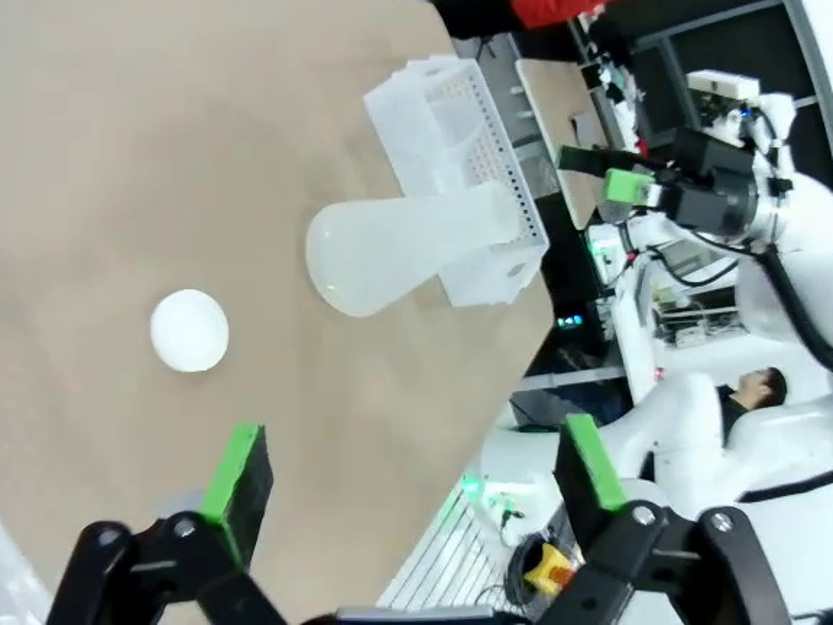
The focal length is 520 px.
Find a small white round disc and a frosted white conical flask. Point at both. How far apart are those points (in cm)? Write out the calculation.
Small white round disc: at (188, 320), depth ≈ 31.6 cm
Frosted white conical flask: at (372, 249), depth ≈ 42.5 cm
Offset in the image plane ≈ 12.3 cm
Depth offset = 42.5 - 31.6 = 10.9 cm
Straight-line distance = sqrt(offset in the image plane^2 + depth offset^2) = sqrt(12.3^2 + 10.9^2) = 16.4 cm
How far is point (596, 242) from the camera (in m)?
1.804
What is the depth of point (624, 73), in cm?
390.4
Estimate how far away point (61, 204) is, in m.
0.262
